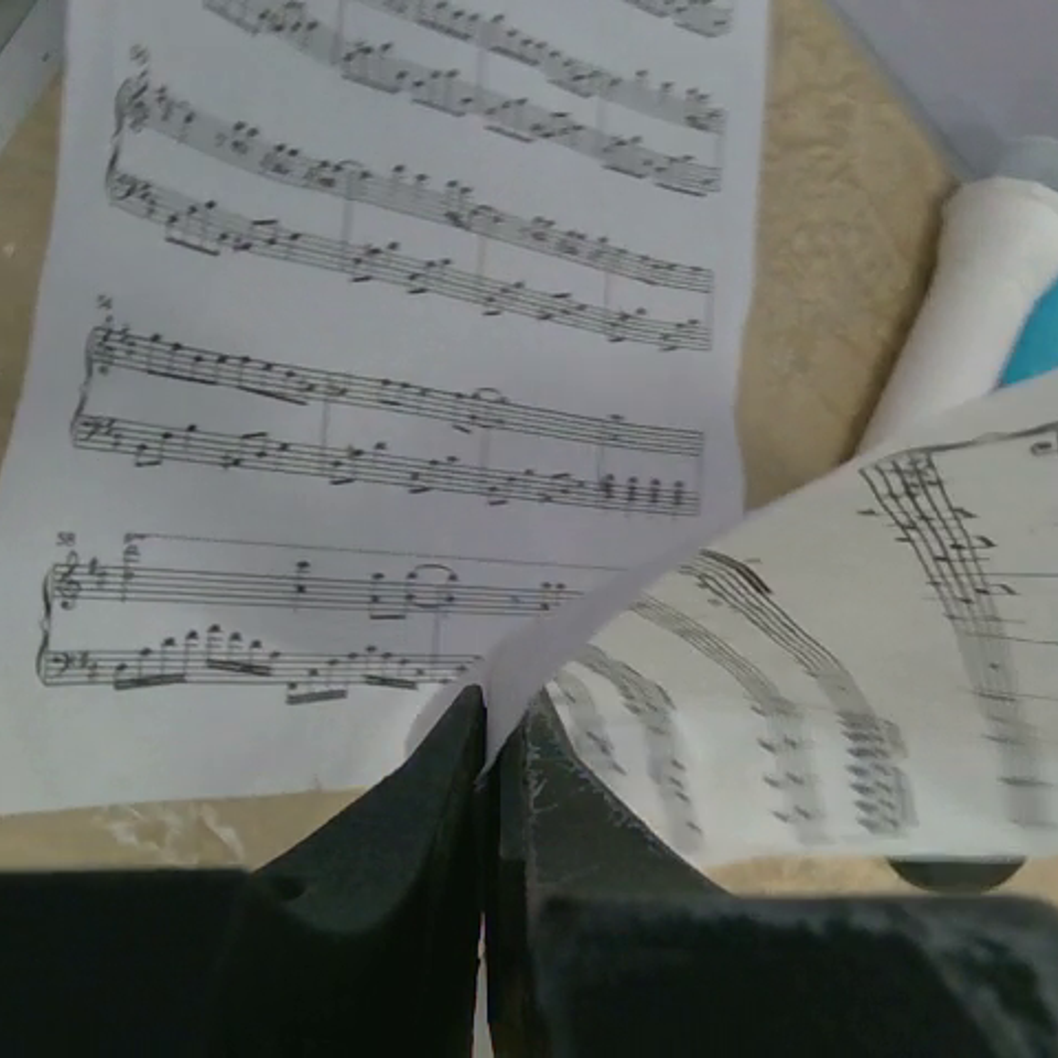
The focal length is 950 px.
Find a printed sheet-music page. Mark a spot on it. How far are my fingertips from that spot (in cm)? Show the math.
Where the fingertips would meet: at (504, 698), depth ≈ 14.8 cm
Printed sheet-music page: at (373, 424), depth ≈ 24.5 cm
Ahead = object depth − fingertip depth = 24.5 − 14.8 = 9.7 cm
Right of the fingertips ≈ -3.9 cm
Down from the fingertips ≈ -5.4 cm
Straight-line distance = √(ahead² + right² + down²) = √(9.7² + (-3.9)² + (-5.4)²) = 11.8 cm
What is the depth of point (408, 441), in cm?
25.0
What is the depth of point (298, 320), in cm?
23.4
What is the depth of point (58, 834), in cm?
21.0
